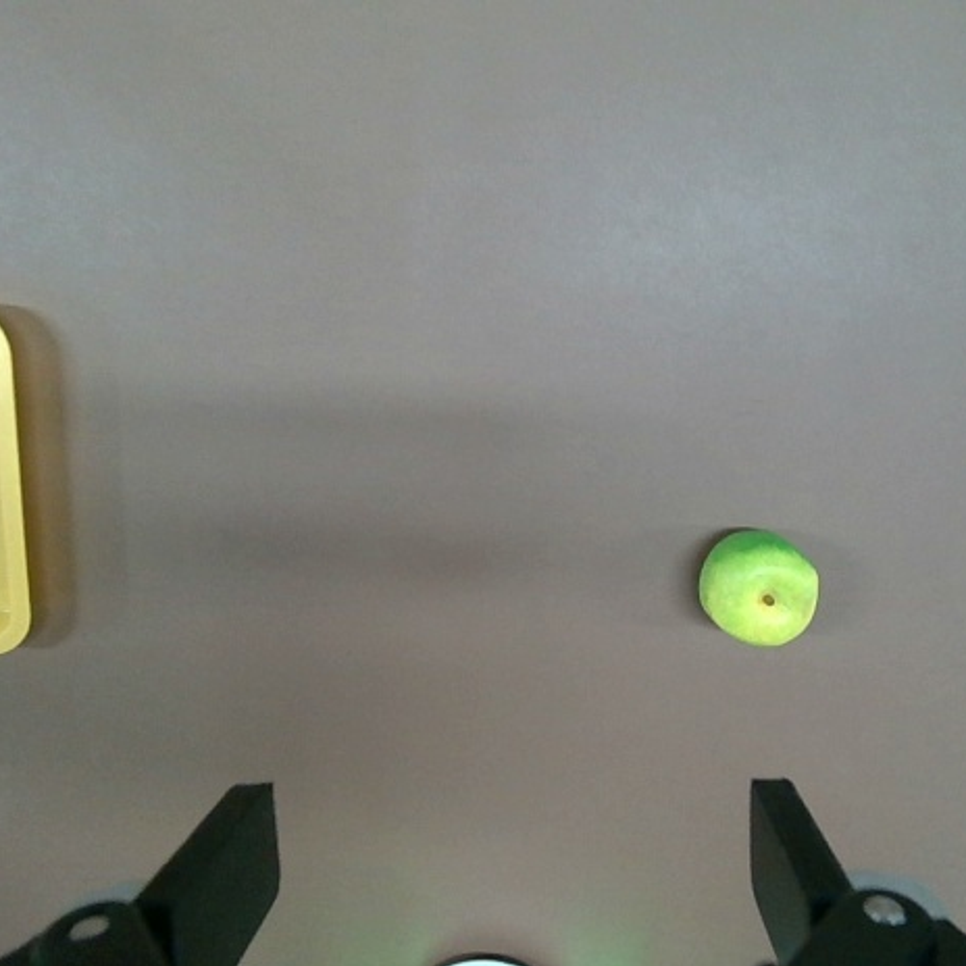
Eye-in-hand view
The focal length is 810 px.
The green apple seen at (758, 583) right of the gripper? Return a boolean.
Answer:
True
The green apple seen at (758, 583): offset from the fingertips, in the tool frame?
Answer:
Right: 14.5 cm; down: 4.0 cm; forward: 38.1 cm
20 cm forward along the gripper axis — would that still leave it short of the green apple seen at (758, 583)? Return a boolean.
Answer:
True
